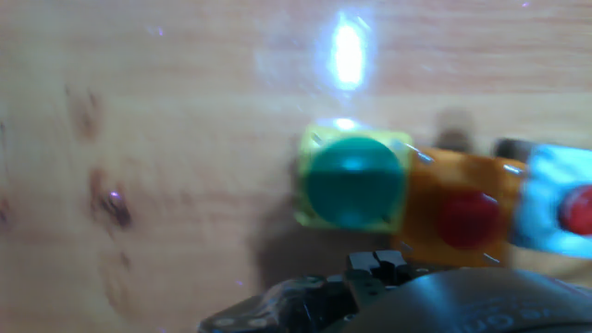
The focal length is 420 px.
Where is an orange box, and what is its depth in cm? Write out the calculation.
Location: (459, 172)
Endpoints: (446, 265), (468, 154)
Apparent size = √((468 − 446)² + (265 − 154)²) = 113 px
Physical size ≈ 7.7 cm
Depth = focal length × physical size ÷ apparent size = 420 × 7.7 ÷ 113 = 28.6 cm
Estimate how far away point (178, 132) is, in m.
0.35
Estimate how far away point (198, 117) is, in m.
0.35
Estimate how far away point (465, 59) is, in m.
0.33
